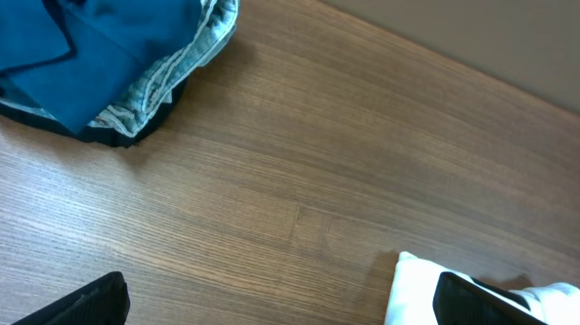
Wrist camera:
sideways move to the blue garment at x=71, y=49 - 15.3 cm left
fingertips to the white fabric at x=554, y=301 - 28.0 cm right, 18.8 cm down, 16.6 cm forward
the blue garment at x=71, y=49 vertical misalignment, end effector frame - 5.5 cm up
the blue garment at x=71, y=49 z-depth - 22.7 cm
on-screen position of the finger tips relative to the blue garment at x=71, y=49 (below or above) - below
